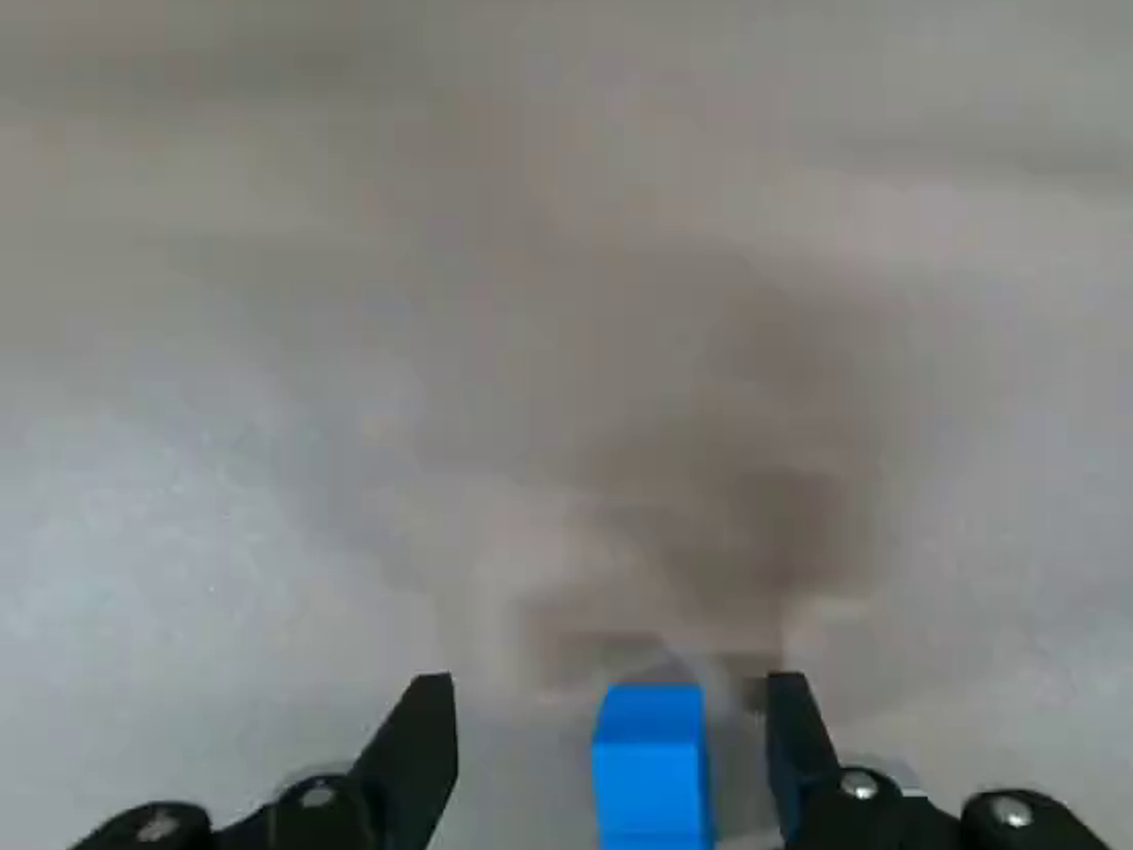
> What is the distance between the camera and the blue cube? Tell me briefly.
About 13.7 centimetres.
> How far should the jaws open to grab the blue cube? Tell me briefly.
Approximately 2.0 centimetres.
